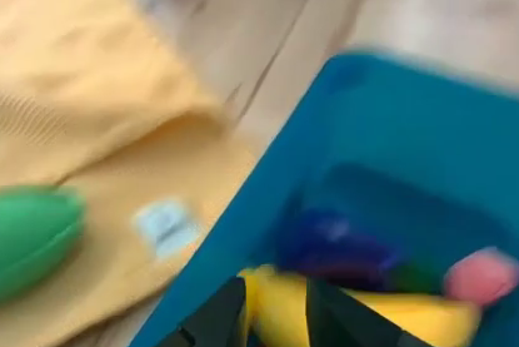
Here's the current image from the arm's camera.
1. I'm about to grab the white label @ column 165, row 224. How wide is it?
2.6 centimeters
2. How far does the white label @ column 165, row 224 lie from the point of view of this shot?
21.6 centimeters
